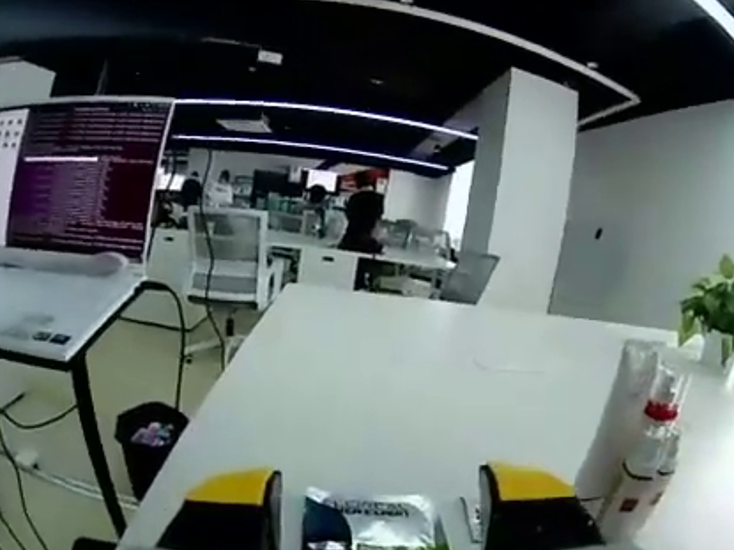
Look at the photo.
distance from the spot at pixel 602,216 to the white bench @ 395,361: 361.9 centimetres
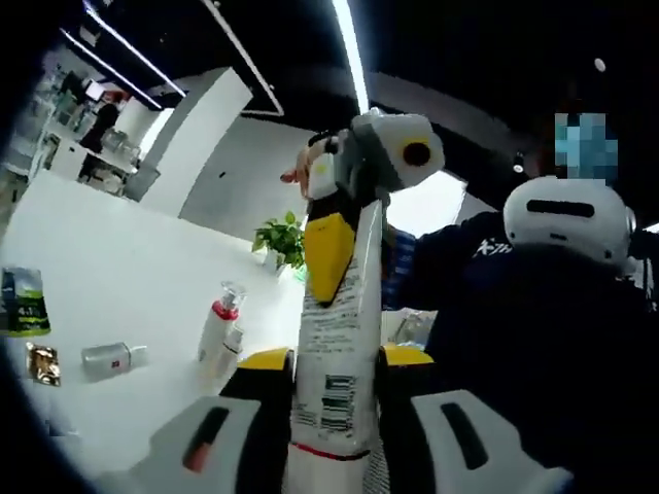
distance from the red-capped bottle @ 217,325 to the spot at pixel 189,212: 383.6 centimetres
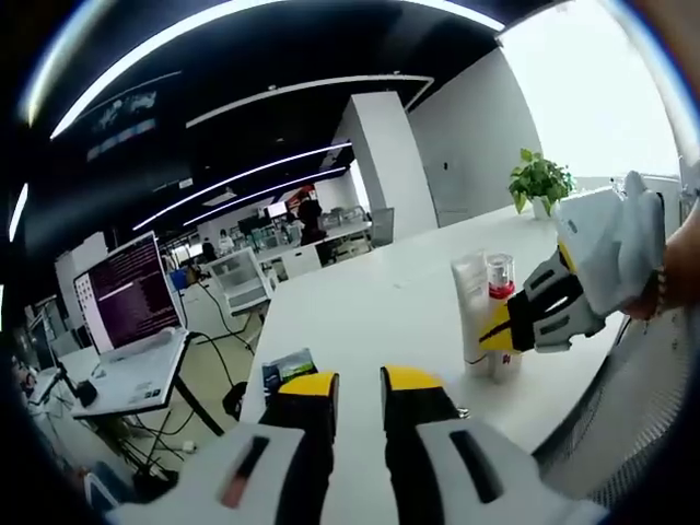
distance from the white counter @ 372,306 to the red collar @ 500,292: 40.5 centimetres
